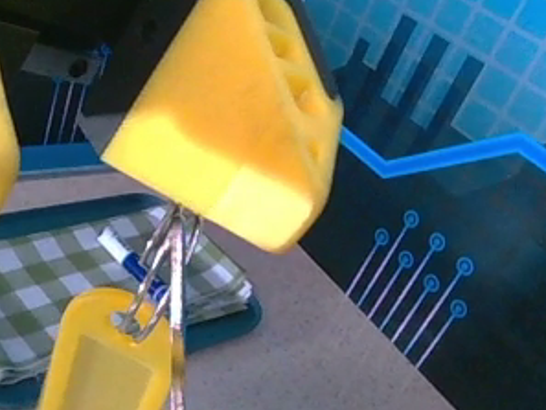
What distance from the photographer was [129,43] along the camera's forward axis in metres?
0.173

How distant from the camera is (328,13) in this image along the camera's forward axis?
823 millimetres

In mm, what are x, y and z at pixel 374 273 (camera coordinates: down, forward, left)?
(74, 808, -107)

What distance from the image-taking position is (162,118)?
0.536 ft

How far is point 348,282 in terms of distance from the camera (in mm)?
835

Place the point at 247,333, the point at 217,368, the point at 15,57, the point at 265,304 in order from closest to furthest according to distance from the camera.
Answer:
1. the point at 15,57
2. the point at 217,368
3. the point at 247,333
4. the point at 265,304

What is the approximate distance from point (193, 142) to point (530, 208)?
57.5 cm

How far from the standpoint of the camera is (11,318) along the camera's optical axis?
0.602 m

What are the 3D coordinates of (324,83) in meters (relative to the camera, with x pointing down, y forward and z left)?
(-0.026, 0.159, -0.011)

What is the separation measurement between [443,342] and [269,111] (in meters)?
0.648

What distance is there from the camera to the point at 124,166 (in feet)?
0.561

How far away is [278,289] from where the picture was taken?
31.33 inches

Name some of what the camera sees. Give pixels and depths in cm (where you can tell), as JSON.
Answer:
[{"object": "yellow-orange tag", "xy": [102, 379]}, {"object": "dark tray", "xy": [236, 322], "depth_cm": 71.5}, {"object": "thin grey metal key", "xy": [179, 374]}, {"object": "folded checked cloth", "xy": [41, 282], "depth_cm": 65.2}]

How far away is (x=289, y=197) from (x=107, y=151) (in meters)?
0.058

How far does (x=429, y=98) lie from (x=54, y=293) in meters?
0.412

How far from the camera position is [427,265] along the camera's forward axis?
2.485 feet

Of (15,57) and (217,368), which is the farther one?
(217,368)

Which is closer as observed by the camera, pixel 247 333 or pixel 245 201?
pixel 245 201
